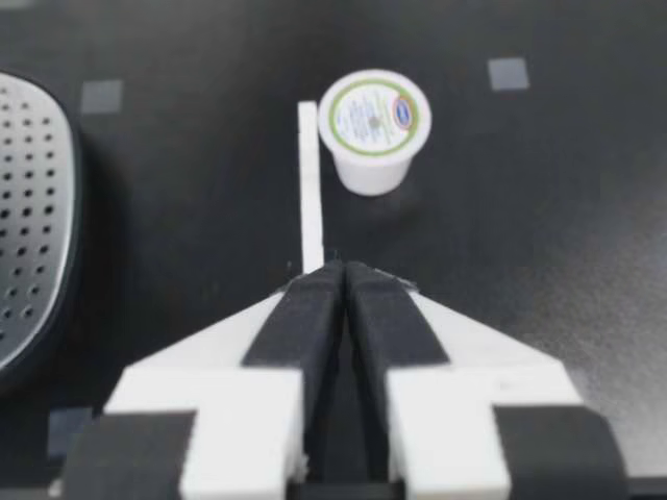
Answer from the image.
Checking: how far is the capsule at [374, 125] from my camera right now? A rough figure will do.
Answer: 295 mm
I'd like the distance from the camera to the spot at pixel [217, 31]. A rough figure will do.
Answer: 362 mm
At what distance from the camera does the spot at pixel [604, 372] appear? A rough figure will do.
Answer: 296 mm
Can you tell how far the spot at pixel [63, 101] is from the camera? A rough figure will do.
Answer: 348 mm
